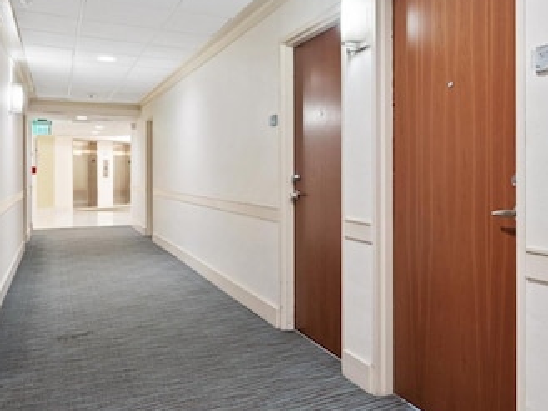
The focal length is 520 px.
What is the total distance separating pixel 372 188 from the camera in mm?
2686

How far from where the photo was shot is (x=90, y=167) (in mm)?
19307

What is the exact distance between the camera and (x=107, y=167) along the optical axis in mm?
18750

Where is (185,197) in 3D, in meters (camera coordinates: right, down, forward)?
(-1.09, -0.13, 6.98)

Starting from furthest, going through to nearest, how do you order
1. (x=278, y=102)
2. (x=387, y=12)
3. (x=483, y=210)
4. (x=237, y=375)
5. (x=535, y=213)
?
1. (x=278, y=102)
2. (x=237, y=375)
3. (x=387, y=12)
4. (x=483, y=210)
5. (x=535, y=213)

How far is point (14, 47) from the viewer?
5928mm

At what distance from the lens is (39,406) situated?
9.52 feet

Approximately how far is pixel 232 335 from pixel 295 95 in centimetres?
181

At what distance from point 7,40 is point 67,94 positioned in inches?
164

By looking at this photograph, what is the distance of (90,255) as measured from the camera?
25.5 feet

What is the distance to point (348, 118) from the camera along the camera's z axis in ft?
9.57

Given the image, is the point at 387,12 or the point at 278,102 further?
the point at 278,102

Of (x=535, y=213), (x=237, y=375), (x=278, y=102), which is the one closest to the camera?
(x=535, y=213)

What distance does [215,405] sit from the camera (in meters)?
2.77

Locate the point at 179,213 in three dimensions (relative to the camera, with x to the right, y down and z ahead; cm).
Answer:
(-123, 9, 736)

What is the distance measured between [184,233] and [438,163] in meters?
5.19

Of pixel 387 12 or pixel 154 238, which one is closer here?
pixel 387 12

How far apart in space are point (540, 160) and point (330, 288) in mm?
1937

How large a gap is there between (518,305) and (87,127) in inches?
574

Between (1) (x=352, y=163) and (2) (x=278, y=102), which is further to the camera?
(2) (x=278, y=102)

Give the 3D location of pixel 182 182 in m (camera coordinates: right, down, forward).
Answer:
(-1.17, -0.33, 7.24)

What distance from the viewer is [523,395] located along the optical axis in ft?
5.81

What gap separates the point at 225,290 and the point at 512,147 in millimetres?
3827
